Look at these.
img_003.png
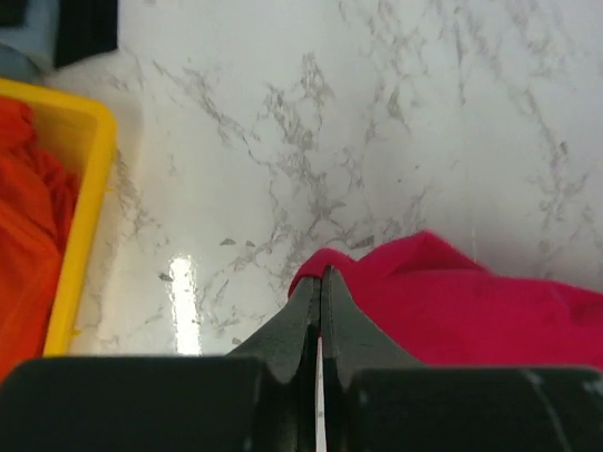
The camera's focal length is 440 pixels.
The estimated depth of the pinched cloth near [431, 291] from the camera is 28 cm.
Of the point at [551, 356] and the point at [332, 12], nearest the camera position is the point at [551, 356].
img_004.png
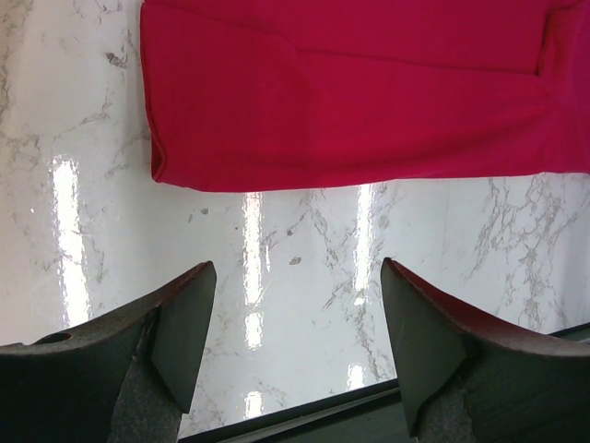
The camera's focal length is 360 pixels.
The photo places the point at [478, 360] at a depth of 7 cm.
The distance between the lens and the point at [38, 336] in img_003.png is 33 cm.
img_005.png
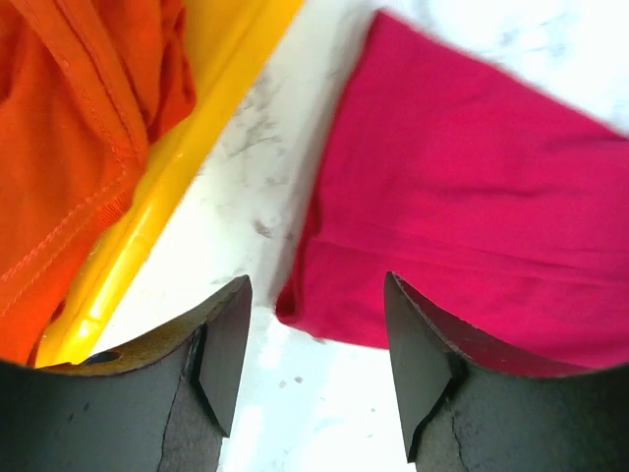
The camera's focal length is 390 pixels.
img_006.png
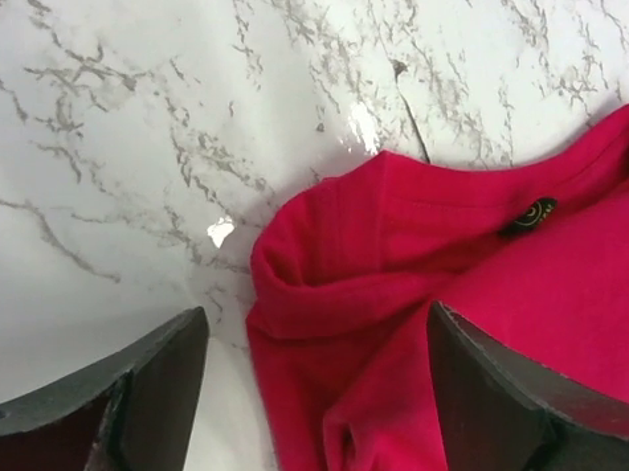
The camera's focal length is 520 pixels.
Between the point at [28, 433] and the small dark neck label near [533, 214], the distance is 18 cm.
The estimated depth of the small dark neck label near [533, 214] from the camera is 20 cm.
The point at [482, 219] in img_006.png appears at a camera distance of 19 cm.
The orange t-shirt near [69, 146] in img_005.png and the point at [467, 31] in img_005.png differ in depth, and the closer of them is the orange t-shirt near [69, 146] in img_005.png.
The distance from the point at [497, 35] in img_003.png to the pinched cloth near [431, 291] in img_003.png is 31 cm.
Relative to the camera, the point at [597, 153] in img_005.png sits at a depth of 28 cm.
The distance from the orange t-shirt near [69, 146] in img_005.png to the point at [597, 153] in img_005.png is 32 cm.
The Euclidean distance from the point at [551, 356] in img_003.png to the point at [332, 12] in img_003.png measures 36 cm.
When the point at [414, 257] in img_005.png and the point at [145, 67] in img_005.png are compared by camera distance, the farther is the point at [414, 257] in img_005.png.
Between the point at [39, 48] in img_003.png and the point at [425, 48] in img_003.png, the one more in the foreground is the point at [39, 48] in img_003.png.
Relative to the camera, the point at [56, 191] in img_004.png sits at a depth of 22 cm.
